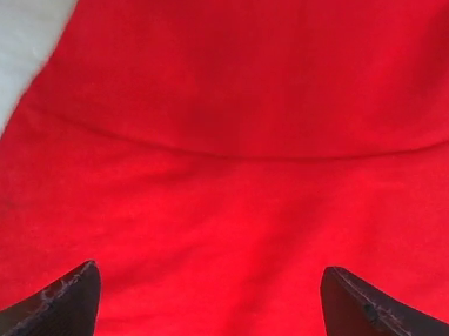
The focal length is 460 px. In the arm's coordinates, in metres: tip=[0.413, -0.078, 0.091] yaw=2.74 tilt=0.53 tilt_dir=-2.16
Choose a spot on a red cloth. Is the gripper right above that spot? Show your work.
Red cloth: pixel (253, 113)
Going straight down, the gripper lands at: (199, 208)
Gap right in the image ≈ 0.023 m
Gap up in the image ≈ 0.043 m
Image right, in the arm's axes = (cos(yaw), sin(yaw)) = (cos(2.74), sin(2.74)) = (-0.920, 0.391)
Image up, in the arm's axes = (-sin(yaw), cos(yaw)) = (-0.391, -0.920)
Move = gap right · image right + gap up · image up = 0.023 · (-0.920, 0.391) + 0.043 · (-0.391, -0.920) = (-0.038, -0.031) m
Target = tip + move = (0.413, -0.078) + (-0.038, -0.031) = (0.375, -0.109) m
Distance to move = √((-0.038)² + (-0.031)²) = 0.049 m
Lined up (within 0.02 m)? 0.049 ≥ 0.02, so no
